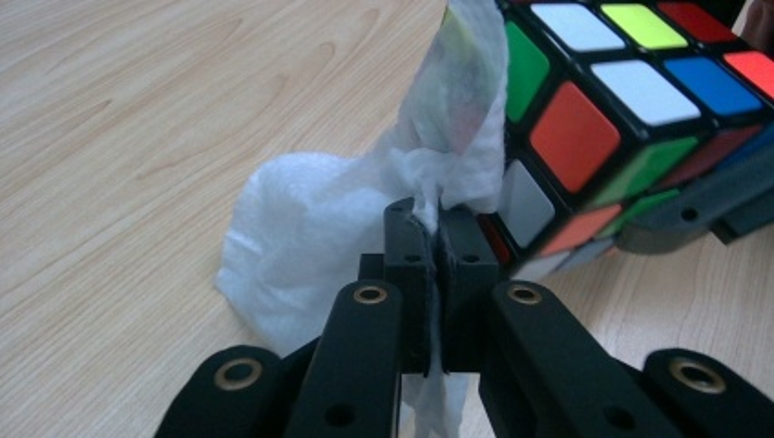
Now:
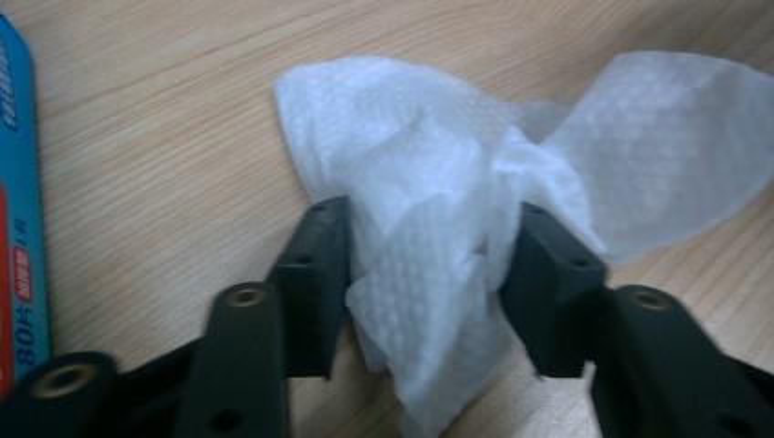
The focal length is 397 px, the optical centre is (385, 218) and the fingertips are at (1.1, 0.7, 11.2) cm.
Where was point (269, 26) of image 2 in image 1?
[101, 229]
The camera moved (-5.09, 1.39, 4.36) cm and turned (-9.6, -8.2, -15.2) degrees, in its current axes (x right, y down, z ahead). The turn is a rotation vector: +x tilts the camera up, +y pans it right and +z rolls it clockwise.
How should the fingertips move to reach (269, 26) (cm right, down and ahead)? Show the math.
Same point in image 1: (101, 229)
Lens distortion: small
With the camera's turn undone = (101, 229) rotated by (9.6, 8.2, 15.2) degrees = (188, 101)
Parallax in x = 188 − 269 = -81 px
Pixels from centre = 188 − 385 = -197 px
Depth = (focal length × move right − pixels from centre × move ahead) ÷ parallax = (397 × (-5.09) − (-197) × 4.36) ÷ (-81) = (-2020.73 − (-858.92)) ÷ (-81) = -1161.81 ÷ (-81) = 14.3 cm
Right of the camera = (x − centre x) × depth ÷ focal length = (269 − 385) × 14.3 ÷ 397 = -4.2 cm
Down from the camera = (y − centre y) × depth ÷ focal length = (26 − 218) × 14.3 ÷ 397 = -6.9 cm
Offset = (right, down, depth) − fingertips = (-4.2, -6.9, 14.3) − (1.1, 0.7, 11.2) = (-5.3, -7.6, 3.1) cm
Between the fingers? no
